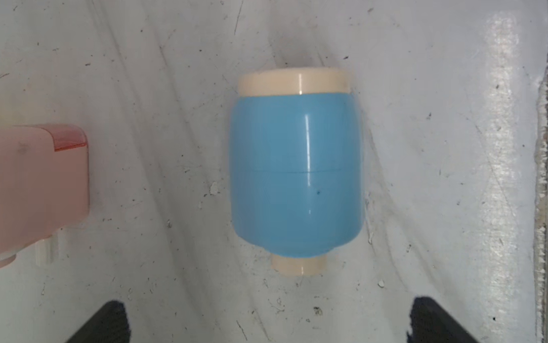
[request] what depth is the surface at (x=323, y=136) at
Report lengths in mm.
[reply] About 125 mm.
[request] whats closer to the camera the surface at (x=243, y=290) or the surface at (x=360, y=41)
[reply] The surface at (x=360, y=41).
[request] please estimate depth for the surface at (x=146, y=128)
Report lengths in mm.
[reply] About 223 mm.
